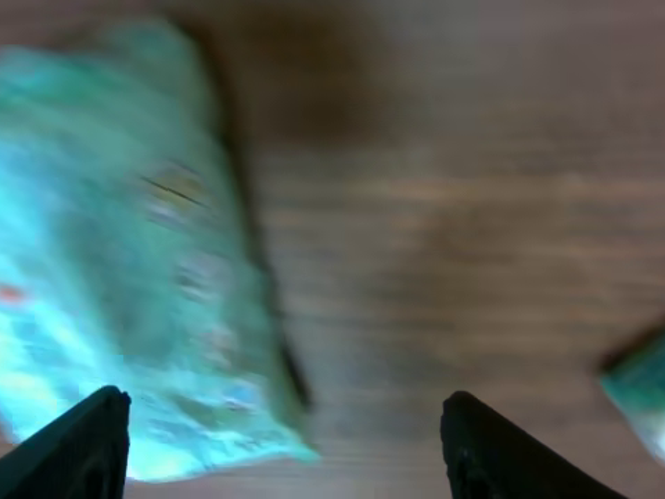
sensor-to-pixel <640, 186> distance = 118 millimetres
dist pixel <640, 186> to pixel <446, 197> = 49 millimetres
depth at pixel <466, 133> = 108 millimetres
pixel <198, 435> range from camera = 112 millimetres
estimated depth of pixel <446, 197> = 115 millimetres
